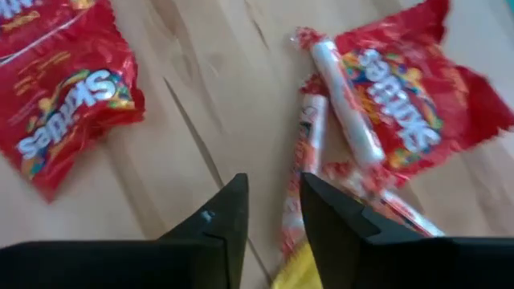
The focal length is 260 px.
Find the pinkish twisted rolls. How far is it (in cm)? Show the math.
Pixel: (341, 120)
Edges: (309, 28), (376, 164)
Size in pixels = √((376 − 309)² + (164 − 28)²) = 152 px
Actual size ≈ 8.0 cm
Distance from the camera = focal length × actual size / size in pixels = 260 × 8.0 / 152 = 13.7 cm
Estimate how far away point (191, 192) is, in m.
0.13
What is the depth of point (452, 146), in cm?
13.0
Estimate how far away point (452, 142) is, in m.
0.13
